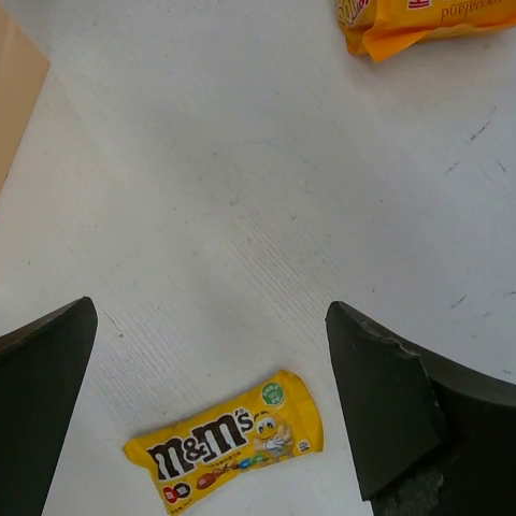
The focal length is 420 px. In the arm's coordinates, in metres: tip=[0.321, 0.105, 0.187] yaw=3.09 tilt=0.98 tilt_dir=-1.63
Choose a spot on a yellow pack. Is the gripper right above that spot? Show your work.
Yellow pack: at (267, 427)
Spot straight below the gripper: (216, 307)
Offset right in the image: about 0.036 m
Offset up in the image: about -0.083 m
Image right, in the arm's axes = (cos(yaw), sin(yaw)) = (cos(3.09), sin(3.09)) = (-0.999, 0.052)
Image up, in the arm's axes = (-sin(yaw), cos(yaw)) = (-0.052, -0.999)
Move = offset right * image right + offset up * image up = 0.036 * (-0.999, 0.052) + (-0.083) * (-0.052, -0.999) = (-0.032, 0.085) m
Target = tip + move = (0.321, 0.105) + (-0.032, 0.085) = (0.289, 0.190) m
Distance to move = sqrt((-0.032)^2 + 0.085^2) = 0.091 m
Lined up (within 0.02 m)? 0.091 >= 0.02, so no
